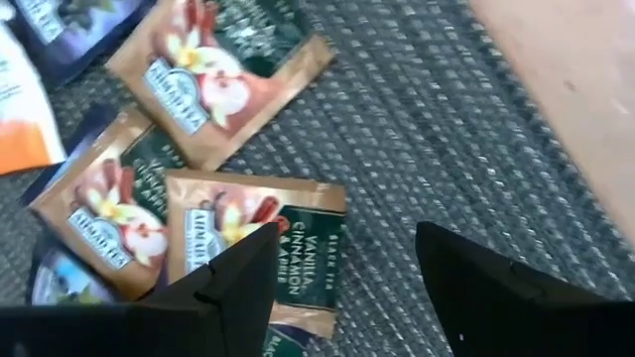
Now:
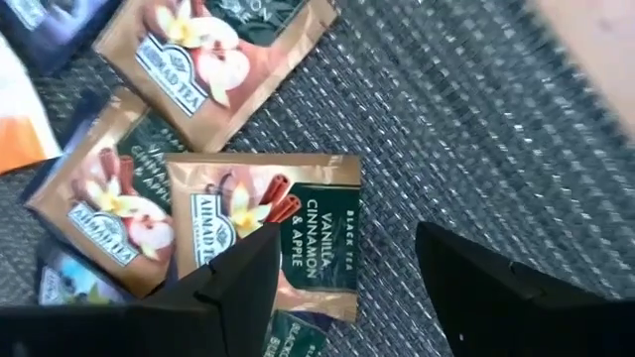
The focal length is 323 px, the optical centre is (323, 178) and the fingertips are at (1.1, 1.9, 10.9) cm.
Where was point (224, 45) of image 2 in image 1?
[227, 73]
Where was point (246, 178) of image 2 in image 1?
[239, 198]
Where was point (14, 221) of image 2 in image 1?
[13, 218]
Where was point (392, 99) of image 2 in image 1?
[379, 135]
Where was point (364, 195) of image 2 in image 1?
[347, 222]
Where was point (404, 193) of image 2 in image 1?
[385, 222]
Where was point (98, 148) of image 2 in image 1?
[102, 158]
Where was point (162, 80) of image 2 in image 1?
[167, 101]
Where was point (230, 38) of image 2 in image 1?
[233, 68]
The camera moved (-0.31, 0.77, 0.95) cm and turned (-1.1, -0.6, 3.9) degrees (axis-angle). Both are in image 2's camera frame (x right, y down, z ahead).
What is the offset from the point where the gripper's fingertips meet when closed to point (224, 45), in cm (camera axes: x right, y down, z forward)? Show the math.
Same point in image 1: (227, 73)
Lens distortion: small
Without the rotation = (227, 73) rotated by (1.1, 0.6, -3.9) degrees = (223, 73)
Parallax in y = 73 - 45 = 28 px
Pixels from centre = 73 - 178 = -105 px
Depth = (focal length * move down - pixels from centre * move ahead) / parallax = (323 * 0.77 - (-105) * 0.95) / 28 = (248.71 - (-99.75)) / 28 = 348.46 / 28 = 12.4 cm
Right of the camera = (x - centre x) * depth / focal length = (224 - 323) * 12.4 / 323 = -3.8 cm
Down from the camera = (y - centre y) * depth / focal length = (45 - 178) * 12.4 / 323 = -5.1 cm
Offset = (right, down, depth) - fingertips = (-3.8, -5.1, 12.4) - (1.1, 1.9, 10.9) = (-4.9, -7.0, 1.5) cm
Between the fingers? no
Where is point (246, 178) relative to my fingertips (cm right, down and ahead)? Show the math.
Same point in image 1: (239, 198)
Lens distortion: small
Without the rotation = (239, 198) rotated by (1.1, 0.6, -3.9) degrees = (244, 197)
Parallax in y = 197 - 178 = 19 px
Pixels from centre = 197 - 178 = 19 px
Depth = (focal length * move down - pixels from centre * move ahead) / parallax = (323 * 0.77 - 19 * 0.95) / 19 = (248.71 - 18.05) / 19 = 230.66 / 19 = 12.1 cm
Right of the camera = (x - centre x) * depth / focal length = (246 - 323) * 12.1 / 323 = -2.9 cm
Down from the camera = (y - centre y) * depth / focal length = (178 - 178) * 12.1 / 323 = 0.0 cm
Offset = (right, down, depth) - fingertips = (-2.9, 0.0, 12.1) - (1.1, 1.9, 10.9) = (-4.0, -1.9, 1.2) cm
Between the fingers? no
